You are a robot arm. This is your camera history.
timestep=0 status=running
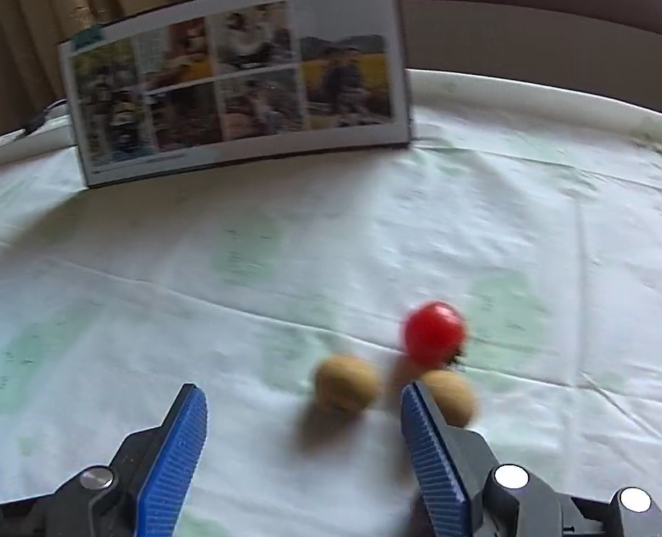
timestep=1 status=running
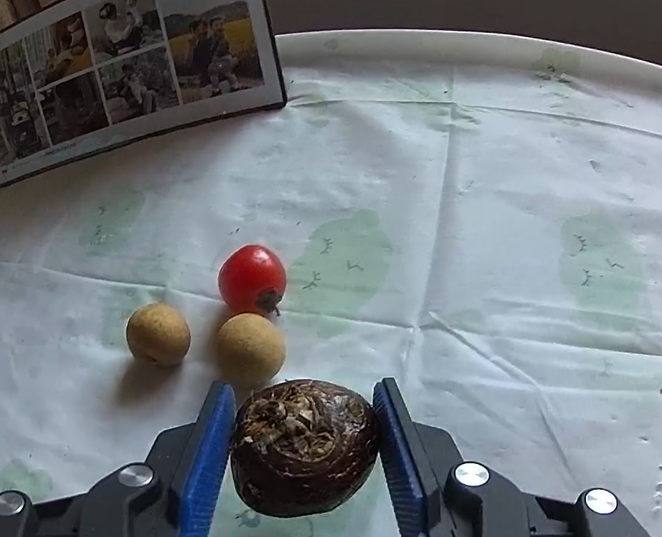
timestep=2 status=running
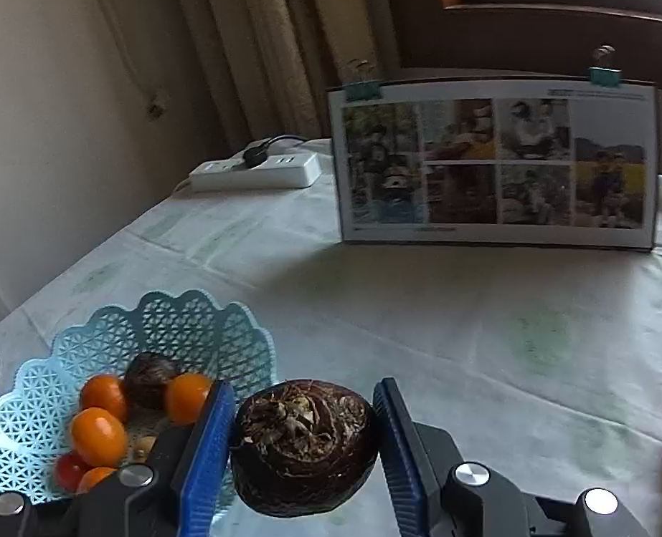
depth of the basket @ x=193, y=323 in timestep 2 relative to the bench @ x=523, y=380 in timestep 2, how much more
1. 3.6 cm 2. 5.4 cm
2
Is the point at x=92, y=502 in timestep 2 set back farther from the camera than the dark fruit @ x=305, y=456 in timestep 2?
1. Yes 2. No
2
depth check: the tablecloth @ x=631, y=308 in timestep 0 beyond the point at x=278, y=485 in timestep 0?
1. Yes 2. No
1
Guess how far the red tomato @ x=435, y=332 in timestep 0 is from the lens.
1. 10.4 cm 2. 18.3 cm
2
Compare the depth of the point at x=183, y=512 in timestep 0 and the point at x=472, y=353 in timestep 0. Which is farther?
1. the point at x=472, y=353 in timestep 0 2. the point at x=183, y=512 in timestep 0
1
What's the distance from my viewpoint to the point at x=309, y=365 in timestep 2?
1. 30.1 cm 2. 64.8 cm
1
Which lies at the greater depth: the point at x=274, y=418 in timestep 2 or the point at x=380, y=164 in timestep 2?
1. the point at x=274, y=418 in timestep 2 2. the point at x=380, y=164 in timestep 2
2
